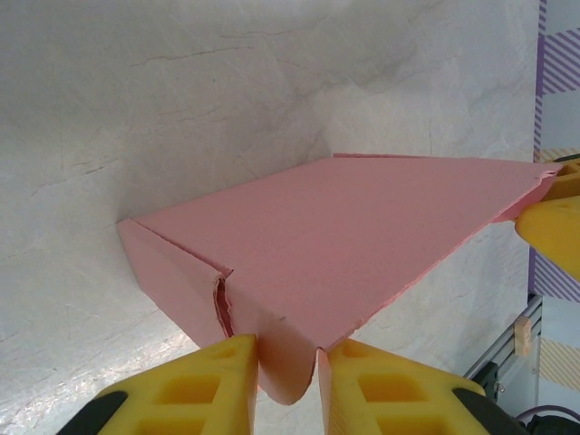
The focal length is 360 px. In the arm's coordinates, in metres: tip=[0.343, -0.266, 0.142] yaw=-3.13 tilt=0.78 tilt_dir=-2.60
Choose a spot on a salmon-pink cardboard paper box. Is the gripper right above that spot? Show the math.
Salmon-pink cardboard paper box: pixel (288, 257)
Where the gripper would land: (285, 352)
Offset right in the picture ≈ 0.014 m
Offset up in the picture ≈ 0.021 m
Picture right, in the arm's axes = (cos(yaw), sin(yaw)) = (cos(-3.13), sin(-3.13)) = (-1.000, -0.012)
Picture up, in the arm's axes = (-sin(yaw), cos(yaw)) = (0.012, -1.000)
Move = offset right × picture right + offset up × picture up = 0.014 × (-1.000, -0.012) + 0.021 × (0.012, -1.000) = (-0.014, -0.021) m
Goal = tip + move = (0.343, -0.266) + (-0.014, -0.021) = (0.329, -0.287) m
Length of the move = √((-0.014)² + (-0.021)²) = 0.025 m
Lined up (within 0.02 m)? 0.025 ≥ 0.02, so no
